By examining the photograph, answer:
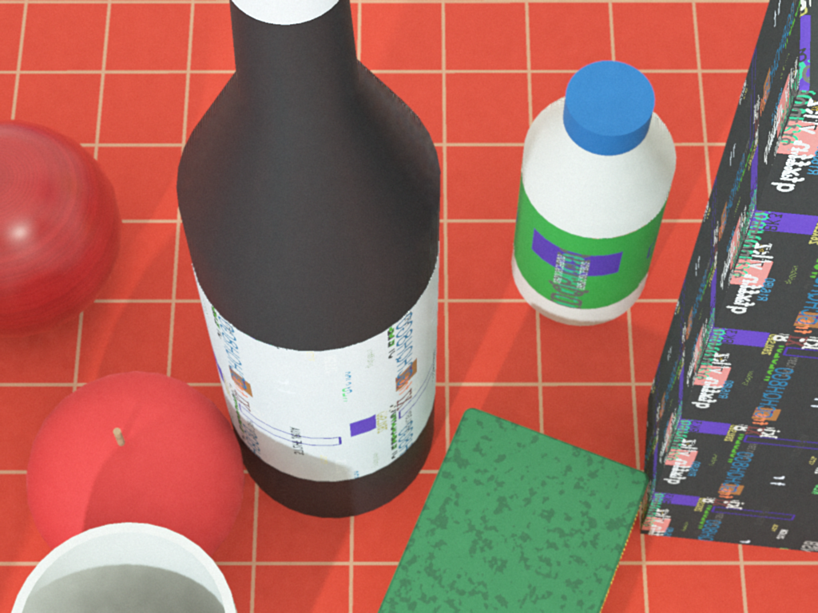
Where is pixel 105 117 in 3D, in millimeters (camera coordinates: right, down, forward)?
(-126, -79, 734)

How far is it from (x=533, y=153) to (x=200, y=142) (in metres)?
0.169

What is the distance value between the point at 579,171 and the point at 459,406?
0.117m

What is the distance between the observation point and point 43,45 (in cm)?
75.0

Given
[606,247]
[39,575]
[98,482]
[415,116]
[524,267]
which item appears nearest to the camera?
[415,116]

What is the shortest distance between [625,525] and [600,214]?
0.357 feet

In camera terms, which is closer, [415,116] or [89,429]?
[415,116]

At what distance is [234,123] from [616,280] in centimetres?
23.5

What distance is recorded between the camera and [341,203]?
471 millimetres

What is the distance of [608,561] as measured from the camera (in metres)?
0.610

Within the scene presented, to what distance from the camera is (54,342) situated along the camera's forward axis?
68.9 cm

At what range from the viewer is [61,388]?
681mm

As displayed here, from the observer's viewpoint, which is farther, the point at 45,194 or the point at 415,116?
the point at 45,194

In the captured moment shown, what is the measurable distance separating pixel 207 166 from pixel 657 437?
220 millimetres

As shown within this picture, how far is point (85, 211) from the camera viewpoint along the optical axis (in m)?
0.644

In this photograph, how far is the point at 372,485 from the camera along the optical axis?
635 millimetres

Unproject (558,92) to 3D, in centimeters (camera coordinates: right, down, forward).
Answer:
(6.3, -8.9, 73.9)

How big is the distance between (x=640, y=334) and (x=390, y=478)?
121 mm

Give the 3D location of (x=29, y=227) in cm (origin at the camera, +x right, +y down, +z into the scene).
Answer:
(-13.5, -2.8, 63.1)

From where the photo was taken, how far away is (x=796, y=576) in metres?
0.647

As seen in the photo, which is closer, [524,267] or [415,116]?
[415,116]

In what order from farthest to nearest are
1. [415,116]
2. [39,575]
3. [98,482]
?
[98,482] → [39,575] → [415,116]

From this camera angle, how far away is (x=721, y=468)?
58.7 cm
